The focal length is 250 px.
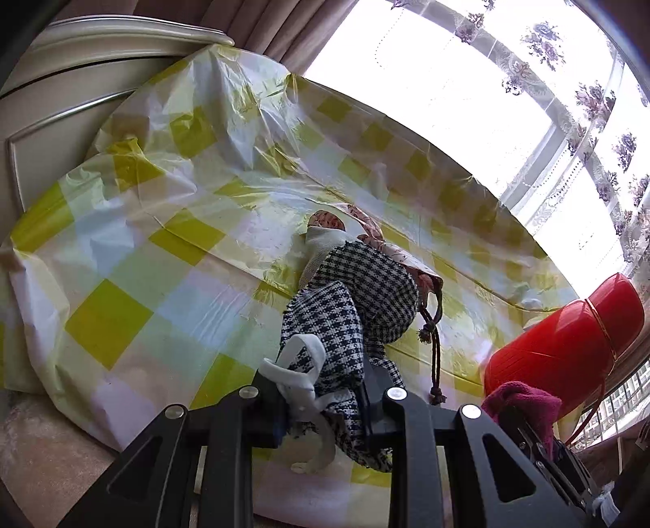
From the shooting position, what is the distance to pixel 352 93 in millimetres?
470

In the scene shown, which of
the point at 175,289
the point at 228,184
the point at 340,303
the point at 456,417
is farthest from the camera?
the point at 228,184

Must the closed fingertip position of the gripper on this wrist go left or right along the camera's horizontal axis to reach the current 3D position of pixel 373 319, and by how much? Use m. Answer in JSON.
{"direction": "right", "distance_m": 0.026}

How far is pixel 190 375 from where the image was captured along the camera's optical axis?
13.4 centimetres

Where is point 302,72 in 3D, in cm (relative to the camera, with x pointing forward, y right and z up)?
(43.0, -4.1, 48.0)

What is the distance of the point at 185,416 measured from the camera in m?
0.063

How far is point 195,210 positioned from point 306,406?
0.229 metres

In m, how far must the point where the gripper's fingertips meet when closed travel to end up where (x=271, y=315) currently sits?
0.074

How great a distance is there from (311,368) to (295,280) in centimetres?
14.9

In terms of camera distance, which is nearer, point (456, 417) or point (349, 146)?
point (456, 417)

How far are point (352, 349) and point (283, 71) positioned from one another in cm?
54.0

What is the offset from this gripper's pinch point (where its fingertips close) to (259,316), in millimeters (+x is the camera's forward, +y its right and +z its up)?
(58, -47, 7)

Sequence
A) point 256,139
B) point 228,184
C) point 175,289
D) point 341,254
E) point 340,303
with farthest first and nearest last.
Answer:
point 256,139 > point 228,184 > point 175,289 > point 341,254 > point 340,303

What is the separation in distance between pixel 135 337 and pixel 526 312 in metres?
0.662

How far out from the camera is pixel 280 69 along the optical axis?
0.359 m

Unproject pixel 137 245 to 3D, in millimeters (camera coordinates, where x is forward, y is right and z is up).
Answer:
(173, -158, 30)

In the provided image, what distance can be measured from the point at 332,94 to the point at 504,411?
0.600 meters

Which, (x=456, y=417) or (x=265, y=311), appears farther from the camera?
(x=265, y=311)

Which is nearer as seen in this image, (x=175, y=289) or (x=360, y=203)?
(x=175, y=289)

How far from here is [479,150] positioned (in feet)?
1.679

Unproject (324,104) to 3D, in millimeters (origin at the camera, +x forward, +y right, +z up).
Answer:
(436, 9, 373)

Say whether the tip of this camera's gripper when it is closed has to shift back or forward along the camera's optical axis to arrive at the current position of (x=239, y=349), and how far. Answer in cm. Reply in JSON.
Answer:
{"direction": "forward", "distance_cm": 3.2}

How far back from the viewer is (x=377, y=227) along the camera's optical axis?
28.2 centimetres

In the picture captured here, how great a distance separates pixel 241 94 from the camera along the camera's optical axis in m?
0.268

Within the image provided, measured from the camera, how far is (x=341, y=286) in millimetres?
107

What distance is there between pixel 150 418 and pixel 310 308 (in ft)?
0.379

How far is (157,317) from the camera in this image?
148mm
